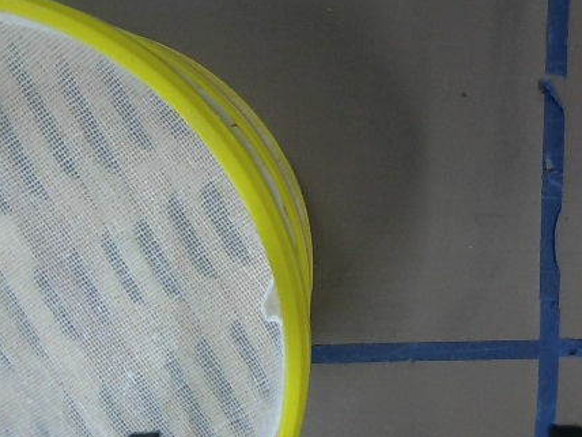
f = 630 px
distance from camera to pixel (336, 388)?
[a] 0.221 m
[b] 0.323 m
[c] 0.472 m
b
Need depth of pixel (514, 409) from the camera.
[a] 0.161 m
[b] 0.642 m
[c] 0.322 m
c
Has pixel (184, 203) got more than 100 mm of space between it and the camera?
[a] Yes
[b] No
a
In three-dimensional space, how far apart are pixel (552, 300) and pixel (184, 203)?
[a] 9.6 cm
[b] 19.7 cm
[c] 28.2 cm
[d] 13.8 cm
b
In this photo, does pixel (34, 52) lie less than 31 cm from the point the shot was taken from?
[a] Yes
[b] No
a
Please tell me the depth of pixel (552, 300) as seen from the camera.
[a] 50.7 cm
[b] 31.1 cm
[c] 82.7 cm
b
